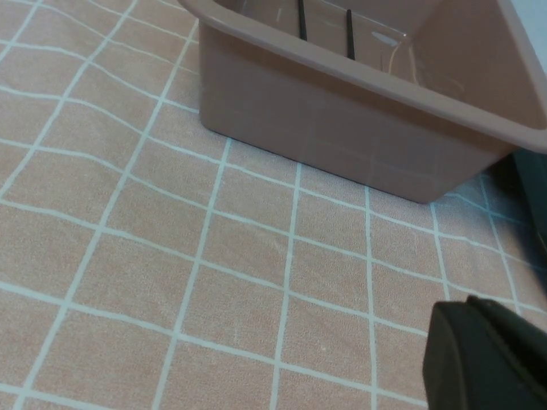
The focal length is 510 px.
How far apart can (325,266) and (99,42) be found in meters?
0.208

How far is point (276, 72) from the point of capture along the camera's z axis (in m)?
0.261

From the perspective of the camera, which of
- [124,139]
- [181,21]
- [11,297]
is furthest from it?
[181,21]

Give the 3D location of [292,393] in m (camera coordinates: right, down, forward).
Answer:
(0.008, 0.083, 0.226)

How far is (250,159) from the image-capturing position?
0.316 m

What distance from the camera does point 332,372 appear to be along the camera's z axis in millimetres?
240

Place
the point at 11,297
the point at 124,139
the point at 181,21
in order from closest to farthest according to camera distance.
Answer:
the point at 11,297
the point at 124,139
the point at 181,21

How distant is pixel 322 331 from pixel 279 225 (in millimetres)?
66

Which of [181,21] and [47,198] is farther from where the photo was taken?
[181,21]

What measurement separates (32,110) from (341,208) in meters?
0.184

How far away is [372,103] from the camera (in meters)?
0.265

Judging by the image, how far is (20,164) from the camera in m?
0.253

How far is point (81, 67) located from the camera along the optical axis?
0.315m

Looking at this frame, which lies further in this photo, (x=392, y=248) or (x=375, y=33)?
(x=375, y=33)

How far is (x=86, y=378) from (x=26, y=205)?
0.089 meters

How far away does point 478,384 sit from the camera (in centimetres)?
8.7

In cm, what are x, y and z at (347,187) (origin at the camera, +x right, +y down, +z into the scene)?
(4.8, -1.2, 33.2)

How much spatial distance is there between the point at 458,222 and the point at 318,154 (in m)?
0.114

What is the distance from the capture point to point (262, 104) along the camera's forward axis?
0.936 feet

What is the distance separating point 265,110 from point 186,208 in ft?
0.233

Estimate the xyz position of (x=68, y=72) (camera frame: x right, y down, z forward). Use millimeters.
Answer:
(-123, -79, 309)

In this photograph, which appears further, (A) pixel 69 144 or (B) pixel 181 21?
(B) pixel 181 21

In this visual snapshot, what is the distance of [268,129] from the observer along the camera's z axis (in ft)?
1.000
